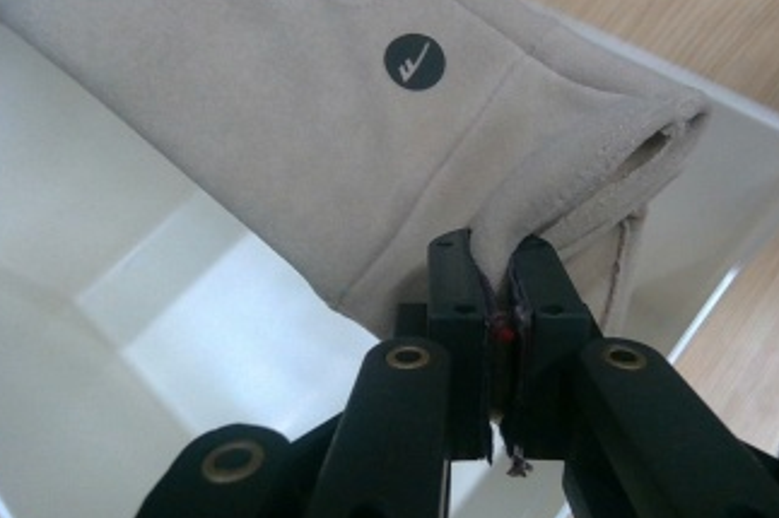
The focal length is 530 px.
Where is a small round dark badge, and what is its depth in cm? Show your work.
Position in the image: (413, 59)
Opposite edges: (390, 70), (442, 52)
Apparent size = sqrt((442 - 390)^2 + (70 - 52)^2) = 55 px
Physical size ≈ 1.7 cm
Distance = focal length * physical size / apparent size = 530 * 1.7 / 55 = 16.4 cm
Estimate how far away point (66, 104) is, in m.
0.249
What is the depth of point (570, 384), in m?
0.080
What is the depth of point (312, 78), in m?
0.164
